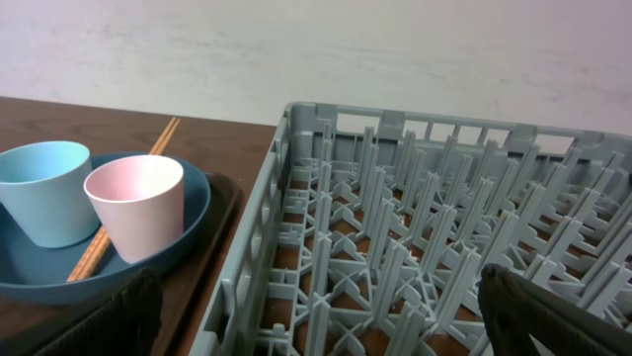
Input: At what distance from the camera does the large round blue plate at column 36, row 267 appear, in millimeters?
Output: About 285 mm.
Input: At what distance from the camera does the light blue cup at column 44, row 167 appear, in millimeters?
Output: About 311 mm.
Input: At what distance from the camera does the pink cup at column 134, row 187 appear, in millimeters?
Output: About 306 mm.
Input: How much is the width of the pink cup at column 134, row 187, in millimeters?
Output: Maybe 71 mm.
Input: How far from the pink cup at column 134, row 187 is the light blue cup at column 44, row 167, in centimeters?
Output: Roughly 9.4 cm.
